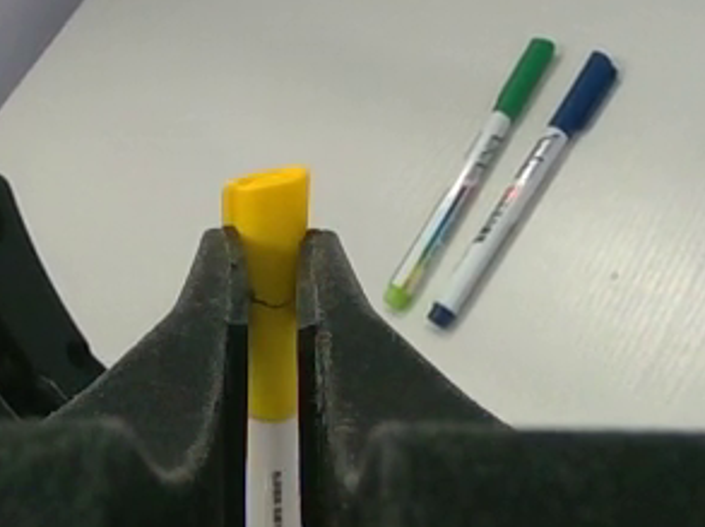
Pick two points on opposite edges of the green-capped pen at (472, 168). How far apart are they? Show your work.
Actual size ≈ 14.3 cm
Edge pixels: (392, 306), (548, 40)
Apparent size = √((548 − 392)² + (306 − 40)²) = 308 px
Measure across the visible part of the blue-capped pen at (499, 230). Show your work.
Actual size ≈ 13.8 cm
Edge pixels: (440, 325), (607, 61)
Apparent size = √((607 − 440)² + (325 − 61)²) = 312 px
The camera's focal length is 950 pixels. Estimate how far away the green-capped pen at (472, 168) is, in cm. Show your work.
Depth = focal length × actual size ÷ apparent size = 950 × 14.3 ÷ 308 = 44.1 cm
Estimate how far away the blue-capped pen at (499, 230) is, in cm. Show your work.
Depth = focal length × actual size ÷ apparent size = 950 × 13.8 ÷ 312 = 42.0 cm
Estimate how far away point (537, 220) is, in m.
0.401
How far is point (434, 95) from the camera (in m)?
0.470
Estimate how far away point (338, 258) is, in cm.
12.9
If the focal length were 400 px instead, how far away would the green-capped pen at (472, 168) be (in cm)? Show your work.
Depth = focal length × actual size ÷ apparent size = 400 × 14.3 ÷ 308 = 18.6 cm
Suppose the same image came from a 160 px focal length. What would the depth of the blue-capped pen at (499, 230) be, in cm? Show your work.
Depth = focal length × actual size ÷ apparent size = 160 × 13.8 ÷ 312 = 7.1 cm
